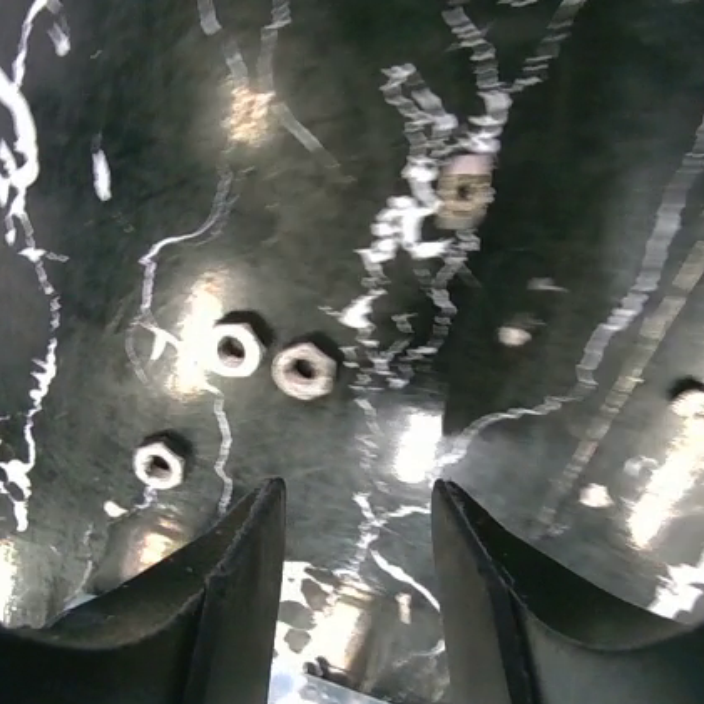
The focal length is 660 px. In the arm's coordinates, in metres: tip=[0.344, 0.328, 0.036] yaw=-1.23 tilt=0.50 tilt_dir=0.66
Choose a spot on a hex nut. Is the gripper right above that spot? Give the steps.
Hex nut: at (303, 372)
Spot straight below the gripper: (373, 448)
Gap right in the image ≈ -0.017 m
Gap up in the image ≈ 0.022 m
Image right, in the arm's axes = (cos(yaw), sin(yaw)) = (cos(-1.23), sin(-1.23)) = (0.334, -0.942)
Image up, in the arm's axes = (-sin(yaw), cos(yaw)) = (0.942, 0.334)
Move = gap right · image right + gap up · image up = -0.017 · (0.334, -0.942) + 0.022 · (0.942, 0.334) = (0.015, 0.023) m
Goal = tip + move = (0.344, 0.328) + (0.015, 0.023) = (0.359, 0.351) m
Length of the move = √(0.015² + 0.023²) = 0.027 m
Lined up (within 0.02 m)? 0.027 ≥ 0.02, so no
